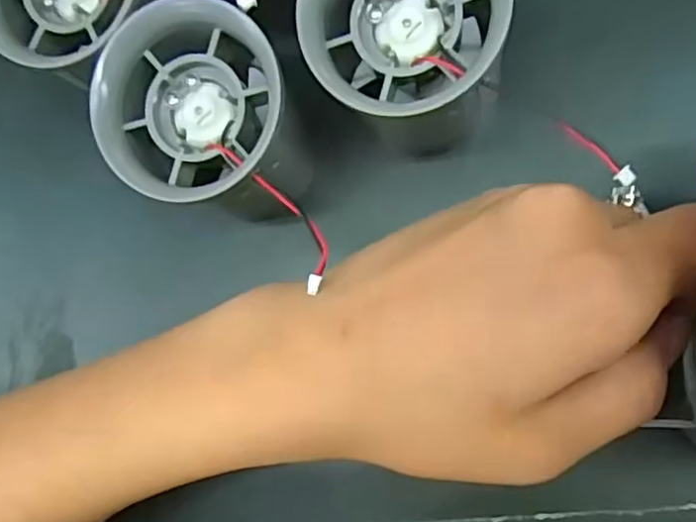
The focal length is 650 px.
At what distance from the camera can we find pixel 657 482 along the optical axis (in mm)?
198

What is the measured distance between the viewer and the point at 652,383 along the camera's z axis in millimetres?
140

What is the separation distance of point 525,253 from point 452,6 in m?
0.08

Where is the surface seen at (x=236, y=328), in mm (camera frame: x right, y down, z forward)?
(-29, 18, 171)

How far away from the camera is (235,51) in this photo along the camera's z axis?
7.96 inches

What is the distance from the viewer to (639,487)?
0.20 metres

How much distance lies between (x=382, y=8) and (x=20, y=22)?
0.369ft

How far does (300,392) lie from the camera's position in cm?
15.5

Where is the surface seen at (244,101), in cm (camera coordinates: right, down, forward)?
(-2.9, -4.4, 19.7)

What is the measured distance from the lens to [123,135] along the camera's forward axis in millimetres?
204

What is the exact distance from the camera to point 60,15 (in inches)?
8.61

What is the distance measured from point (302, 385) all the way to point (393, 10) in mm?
107

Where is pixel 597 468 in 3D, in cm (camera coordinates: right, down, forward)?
(8.2, 6.8, 20.2)

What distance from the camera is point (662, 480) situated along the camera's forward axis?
19.8cm

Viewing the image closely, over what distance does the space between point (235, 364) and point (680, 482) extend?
14.6 cm

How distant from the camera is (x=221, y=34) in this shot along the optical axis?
0.657 feet
